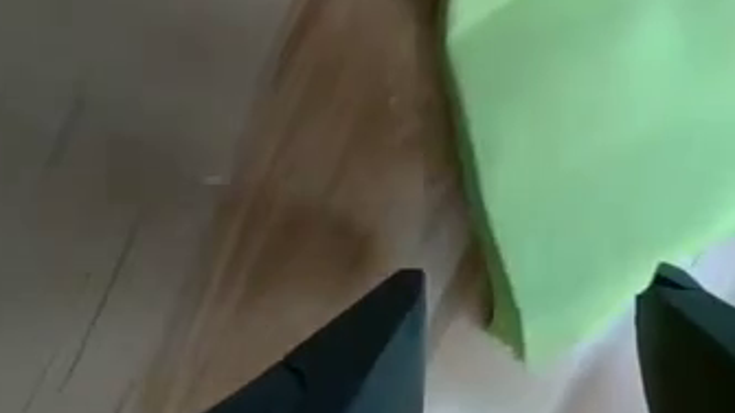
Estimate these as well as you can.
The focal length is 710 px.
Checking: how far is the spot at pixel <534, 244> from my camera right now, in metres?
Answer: 0.121
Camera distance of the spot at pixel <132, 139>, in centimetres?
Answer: 8.5
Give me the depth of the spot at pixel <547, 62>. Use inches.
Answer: 4.2
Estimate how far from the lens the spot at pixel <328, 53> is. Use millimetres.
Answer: 91
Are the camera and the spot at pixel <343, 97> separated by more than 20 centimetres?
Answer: No
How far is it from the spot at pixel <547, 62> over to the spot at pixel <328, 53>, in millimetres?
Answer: 35
